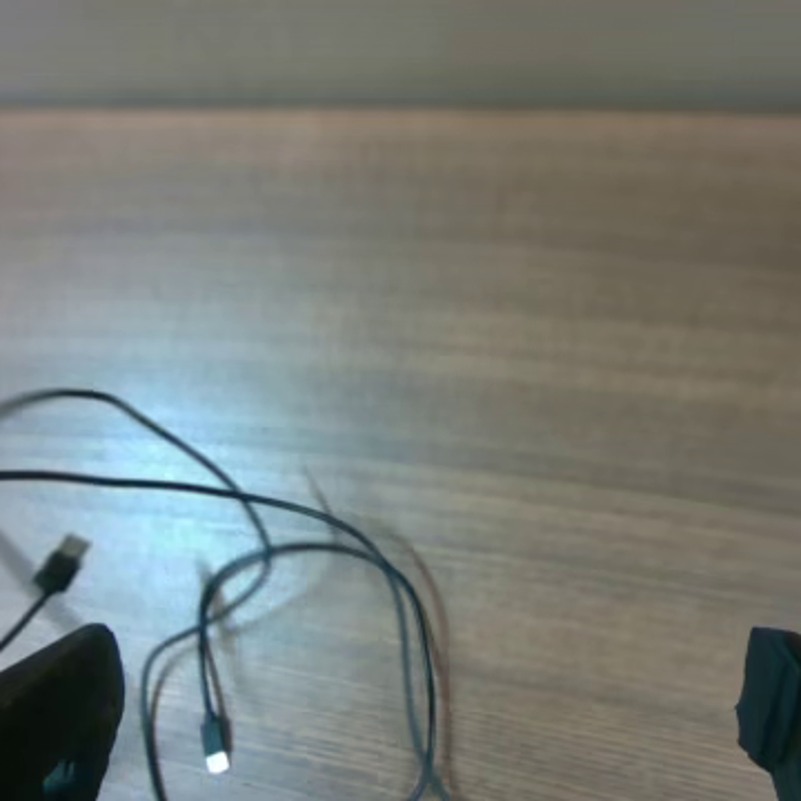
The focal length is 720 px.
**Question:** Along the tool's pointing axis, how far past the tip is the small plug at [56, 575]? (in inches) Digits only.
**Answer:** 10.0

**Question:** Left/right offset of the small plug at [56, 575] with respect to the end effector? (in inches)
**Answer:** left by 8.7

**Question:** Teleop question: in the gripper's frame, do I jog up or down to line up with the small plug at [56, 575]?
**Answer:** down

